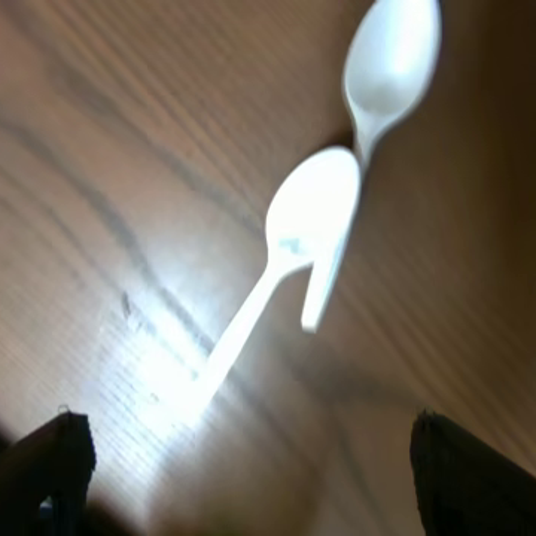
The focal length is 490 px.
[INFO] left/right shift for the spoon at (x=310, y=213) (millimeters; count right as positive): +31
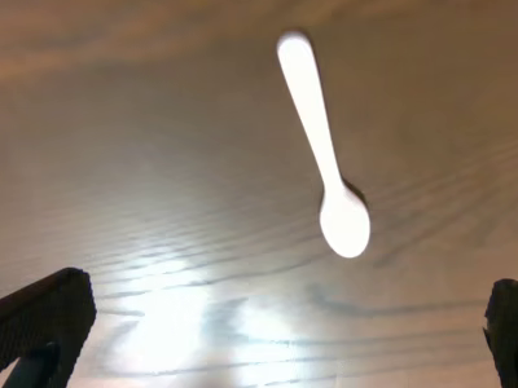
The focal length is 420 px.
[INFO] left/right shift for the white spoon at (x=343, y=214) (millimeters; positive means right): +39
